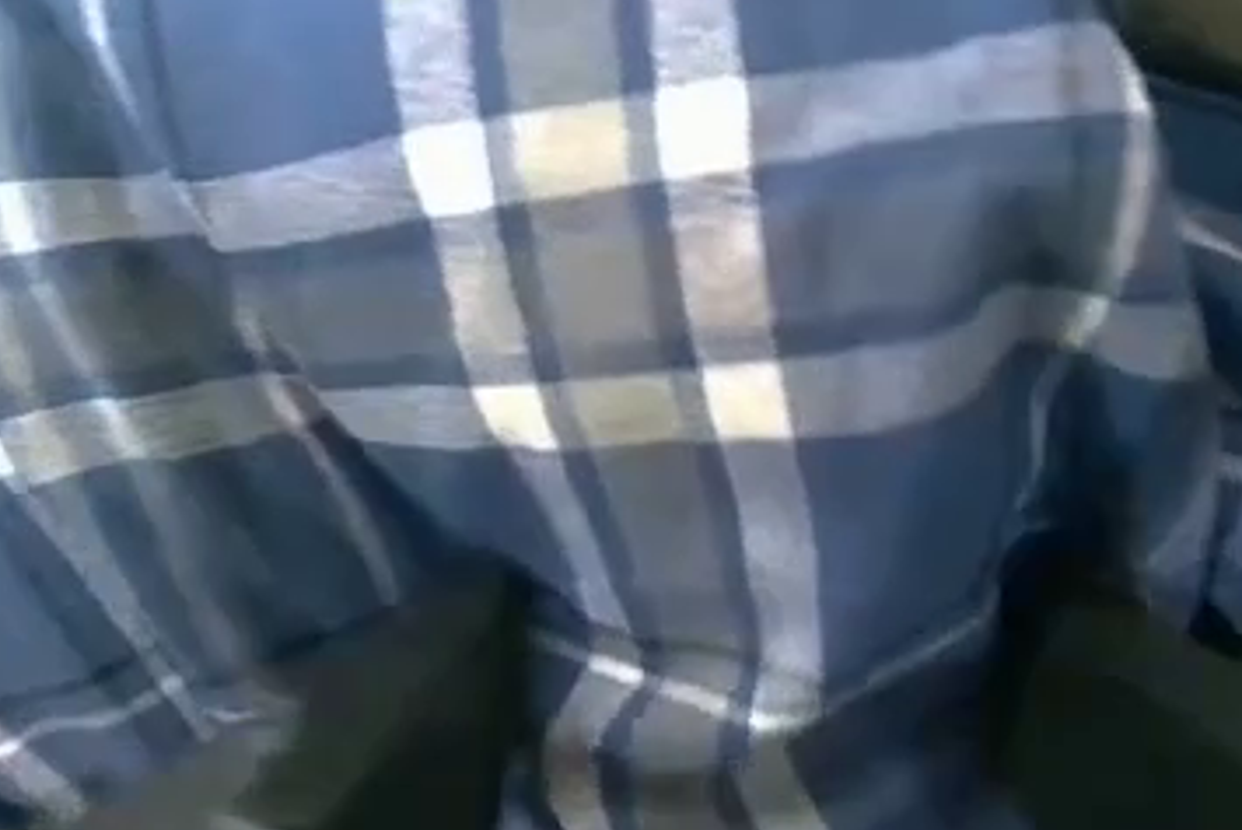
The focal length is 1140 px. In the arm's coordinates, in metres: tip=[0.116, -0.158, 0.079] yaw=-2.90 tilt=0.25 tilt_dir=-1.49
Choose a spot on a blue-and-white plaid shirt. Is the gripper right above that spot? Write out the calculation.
Blue-and-white plaid shirt: pixel (575, 365)
Spot straight below the gripper: (758, 604)
Gap right in the image ≈ -0.017 m
Gap up in the image ≈ 0.025 m
Image right, in the arm's axes = (cos(yaw), sin(yaw)) = (cos(-2.90), sin(-2.90)) = (-0.971, -0.239)
Image up, in the arm's axes = (-sin(yaw), cos(yaw)) = (0.239, -0.971)
Move = gap right × image right + gap up × image up = -0.017 × (-0.971, -0.239) + 0.025 × (0.239, -0.971) = (0.022, -0.020) m
Goal = tip + move = (0.116, -0.158) + (0.022, -0.020) = (0.138, -0.178) m
Length of the move = √(0.022² + (-0.020)²) = 0.030 m
Lined up (within 0.02 m)? 0.030 ≥ 0.02, so no
